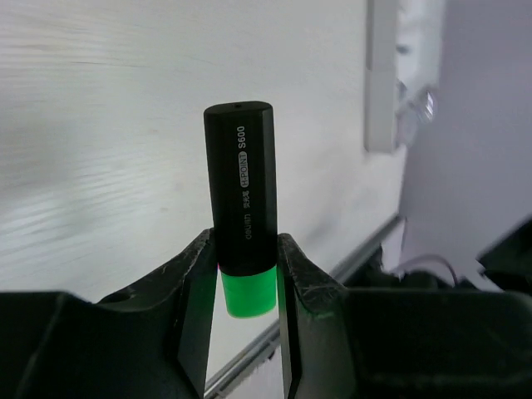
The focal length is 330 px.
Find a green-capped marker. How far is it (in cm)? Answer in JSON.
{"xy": [238, 128], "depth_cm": 11.8}
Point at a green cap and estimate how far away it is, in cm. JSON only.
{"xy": [250, 294], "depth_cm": 14.6}
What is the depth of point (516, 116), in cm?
66.2
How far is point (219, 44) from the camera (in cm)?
25.2
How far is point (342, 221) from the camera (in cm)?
53.9
